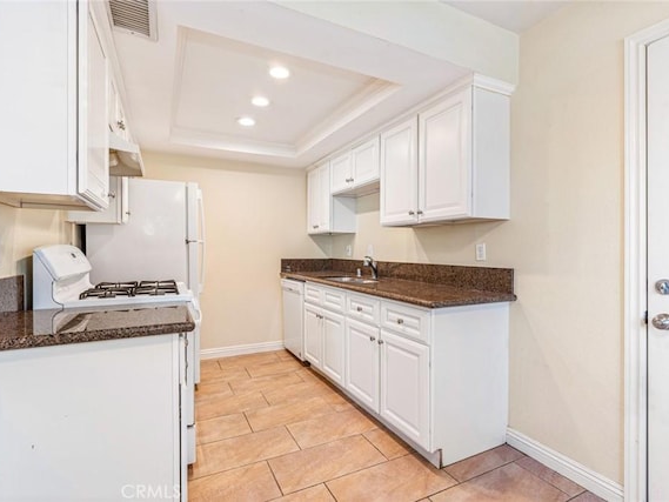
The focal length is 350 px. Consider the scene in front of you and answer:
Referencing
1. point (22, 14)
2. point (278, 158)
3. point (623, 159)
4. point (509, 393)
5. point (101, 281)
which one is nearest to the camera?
point (22, 14)

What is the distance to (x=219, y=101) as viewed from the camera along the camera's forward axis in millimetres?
2738

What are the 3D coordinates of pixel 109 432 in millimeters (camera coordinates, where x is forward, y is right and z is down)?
(1219, -774, 624)

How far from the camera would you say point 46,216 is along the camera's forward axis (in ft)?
6.55

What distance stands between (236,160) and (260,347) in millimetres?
2116

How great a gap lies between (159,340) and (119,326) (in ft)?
0.46

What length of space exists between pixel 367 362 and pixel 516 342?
0.94 meters

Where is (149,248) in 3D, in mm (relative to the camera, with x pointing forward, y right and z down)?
(2753, -1436, -18)

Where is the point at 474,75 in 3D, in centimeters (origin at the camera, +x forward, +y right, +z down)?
(200, 79, -99)

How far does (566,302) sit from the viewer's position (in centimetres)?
188

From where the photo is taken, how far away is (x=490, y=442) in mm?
2106

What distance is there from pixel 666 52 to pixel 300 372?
3264mm

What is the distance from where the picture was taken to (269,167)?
4113mm

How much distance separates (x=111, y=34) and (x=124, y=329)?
1.36 m

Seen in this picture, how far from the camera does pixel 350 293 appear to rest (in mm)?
2628

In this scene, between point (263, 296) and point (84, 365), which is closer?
point (84, 365)

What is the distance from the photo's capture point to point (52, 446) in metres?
1.15

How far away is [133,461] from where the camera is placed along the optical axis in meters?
1.25

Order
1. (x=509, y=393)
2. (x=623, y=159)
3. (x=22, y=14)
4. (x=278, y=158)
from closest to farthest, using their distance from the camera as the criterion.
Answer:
(x=22, y=14) → (x=623, y=159) → (x=509, y=393) → (x=278, y=158)

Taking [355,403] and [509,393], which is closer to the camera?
[509,393]

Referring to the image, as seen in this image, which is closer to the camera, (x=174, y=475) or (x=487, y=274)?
(x=174, y=475)

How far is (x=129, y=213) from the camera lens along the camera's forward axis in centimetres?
269

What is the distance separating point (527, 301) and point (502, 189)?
68 centimetres
